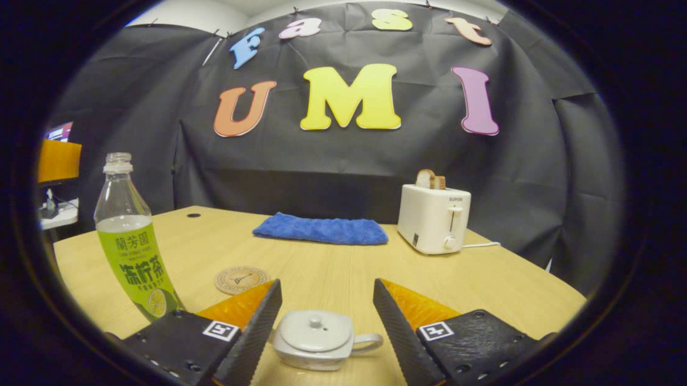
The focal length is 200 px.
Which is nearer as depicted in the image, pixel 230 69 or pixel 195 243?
pixel 195 243

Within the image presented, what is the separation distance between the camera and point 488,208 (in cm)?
54.9

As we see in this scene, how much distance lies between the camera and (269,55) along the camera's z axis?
0.681m

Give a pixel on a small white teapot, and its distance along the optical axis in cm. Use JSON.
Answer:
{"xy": [315, 339], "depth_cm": 9.6}

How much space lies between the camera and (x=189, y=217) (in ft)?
1.743

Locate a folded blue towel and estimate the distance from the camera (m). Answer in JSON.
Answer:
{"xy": [321, 228], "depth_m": 0.518}

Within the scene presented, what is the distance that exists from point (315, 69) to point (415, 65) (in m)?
0.396

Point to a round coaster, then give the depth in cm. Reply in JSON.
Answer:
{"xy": [242, 279], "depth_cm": 24.3}

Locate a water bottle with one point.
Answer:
(129, 240)

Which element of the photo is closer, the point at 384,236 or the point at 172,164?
the point at 384,236

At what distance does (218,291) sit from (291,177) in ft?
1.677

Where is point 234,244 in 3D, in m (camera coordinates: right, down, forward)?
(-0.252, 0.135, 0.386)

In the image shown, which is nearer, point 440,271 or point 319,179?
point 440,271

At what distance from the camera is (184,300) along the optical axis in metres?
0.155

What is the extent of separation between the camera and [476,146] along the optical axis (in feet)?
1.719

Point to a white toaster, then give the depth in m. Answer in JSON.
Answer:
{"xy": [433, 218], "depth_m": 0.386}

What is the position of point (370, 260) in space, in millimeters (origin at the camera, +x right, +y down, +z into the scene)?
(57, 156, 378)

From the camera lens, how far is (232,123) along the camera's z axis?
70.1 cm

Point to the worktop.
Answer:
[488,277]

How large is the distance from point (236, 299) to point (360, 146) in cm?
59.9

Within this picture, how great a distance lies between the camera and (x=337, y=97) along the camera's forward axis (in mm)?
632

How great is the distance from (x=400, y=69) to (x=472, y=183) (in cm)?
52.8

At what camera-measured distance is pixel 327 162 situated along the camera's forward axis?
645 millimetres
